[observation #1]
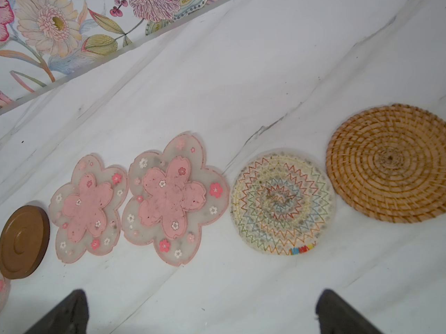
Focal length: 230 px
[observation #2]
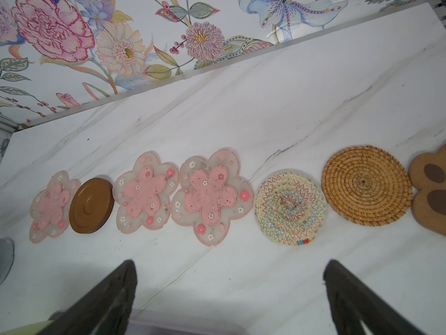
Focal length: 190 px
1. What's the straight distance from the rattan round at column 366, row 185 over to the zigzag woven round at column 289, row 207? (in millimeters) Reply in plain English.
About 109 mm, straight-line.
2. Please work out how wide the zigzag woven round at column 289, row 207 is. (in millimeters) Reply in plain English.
I'd say 102 mm.
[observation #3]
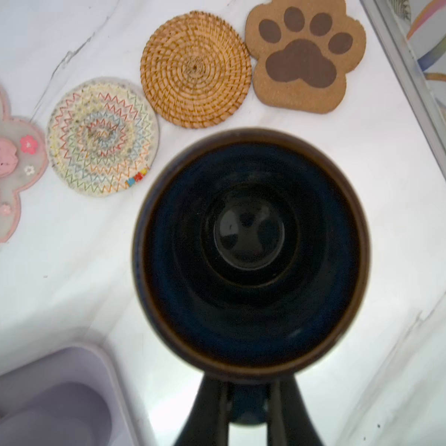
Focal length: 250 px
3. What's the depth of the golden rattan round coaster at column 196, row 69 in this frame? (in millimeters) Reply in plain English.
242 mm from the camera.
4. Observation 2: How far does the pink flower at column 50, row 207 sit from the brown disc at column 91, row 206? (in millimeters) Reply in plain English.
139 mm
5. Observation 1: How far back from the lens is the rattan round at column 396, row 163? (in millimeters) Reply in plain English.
215 mm or so.
